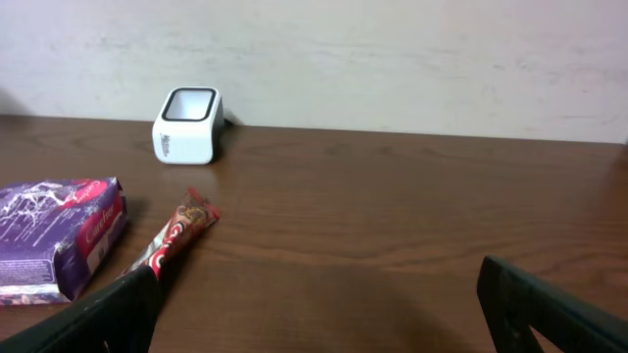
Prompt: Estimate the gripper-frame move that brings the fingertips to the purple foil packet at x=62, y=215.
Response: left by 22.9 cm, down by 8.2 cm and forward by 17.4 cm

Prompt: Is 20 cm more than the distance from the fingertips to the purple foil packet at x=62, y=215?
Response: nope

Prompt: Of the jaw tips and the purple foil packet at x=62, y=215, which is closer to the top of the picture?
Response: the purple foil packet at x=62, y=215

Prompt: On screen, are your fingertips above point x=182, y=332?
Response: yep

